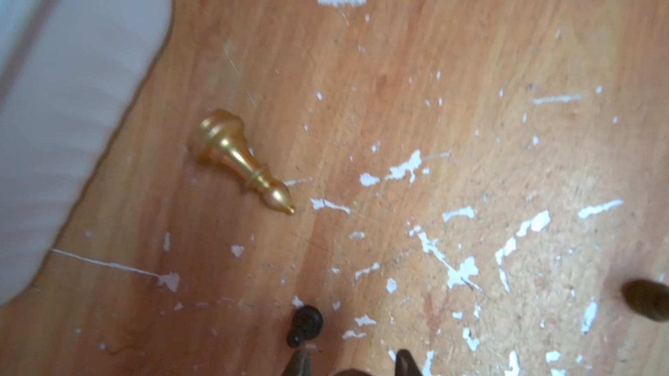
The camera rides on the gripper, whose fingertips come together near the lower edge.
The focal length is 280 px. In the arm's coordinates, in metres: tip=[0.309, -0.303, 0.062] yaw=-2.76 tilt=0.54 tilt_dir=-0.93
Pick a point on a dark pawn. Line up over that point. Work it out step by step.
Dark pawn: at (307, 318)
Where the gripper would land: (352, 363)
Error right in the picture ≈ -0.028 m
Error up in the picture ≈ 0.002 m
Picture right, in the arm's axes = (cos(yaw), sin(yaw)) = (cos(-2.76), sin(-2.76)) = (-0.928, -0.372)
Picture up, in the arm's axes = (-sin(yaw), cos(yaw)) = (0.372, -0.928)
Move = error right × picture right + error up × picture up = -0.028 × (-0.928, -0.372) + 0.002 × (0.372, -0.928) = (0.027, 0.009) m
New position = tip + move = (0.309, -0.303) + (0.027, 0.009) = (0.336, -0.294) m
Distance to move = √(0.027² + 0.009²) = 0.028 m
Lined up before the move (within 0.02 m)? 0.028 ≥ 0.02, so no
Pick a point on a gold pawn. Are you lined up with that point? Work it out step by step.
Gold pawn: at (216, 145)
Where the gripper would land: (352, 363)
Error right in the picture ≈ -0.068 m
Error up in the picture ≈ 0.079 m
Picture right, in the arm's axes = (cos(yaw), sin(yaw)) = (cos(-2.76), sin(-2.76)) = (-0.928, -0.372)
Picture up, in the arm's axes = (-sin(yaw), cos(yaw)) = (0.372, -0.928)
Move = error right × picture right + error up × picture up = -0.068 × (-0.928, -0.372) + 0.079 × (0.372, -0.928) = (0.092, -0.048) m
New position = tip + move = (0.309, -0.303) + (0.092, -0.048) = (0.401, -0.351) m
Distance to move = √(0.092² + (-0.048)²) = 0.104 m
Lined up (within 0.02 m)? 0.104 ≥ 0.02, so no
